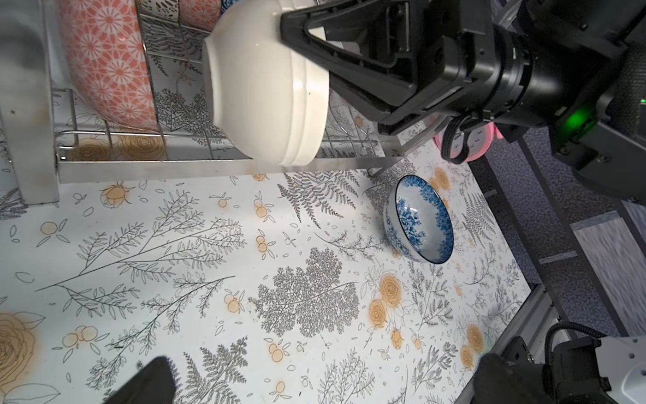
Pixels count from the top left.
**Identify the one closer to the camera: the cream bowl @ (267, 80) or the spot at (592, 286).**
The closer one is the cream bowl @ (267, 80).

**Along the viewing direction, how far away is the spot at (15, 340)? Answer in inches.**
7.8 inches.

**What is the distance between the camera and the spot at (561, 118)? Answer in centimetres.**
Around 20.7 centimetres.

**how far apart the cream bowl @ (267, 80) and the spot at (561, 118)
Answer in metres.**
Close to 0.194 metres.

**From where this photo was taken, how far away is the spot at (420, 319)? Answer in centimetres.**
Looks like 42.6 centimetres.

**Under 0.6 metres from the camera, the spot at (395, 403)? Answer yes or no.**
yes

